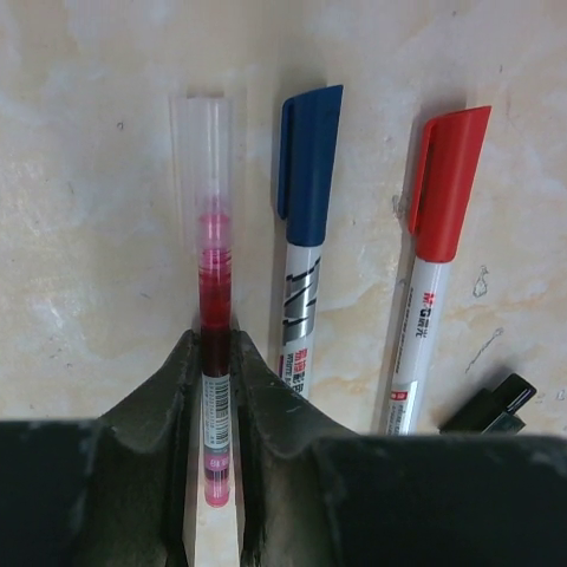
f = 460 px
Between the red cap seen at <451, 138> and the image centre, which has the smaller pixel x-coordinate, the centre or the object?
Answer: the centre
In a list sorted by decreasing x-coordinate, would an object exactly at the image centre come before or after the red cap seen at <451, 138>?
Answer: after
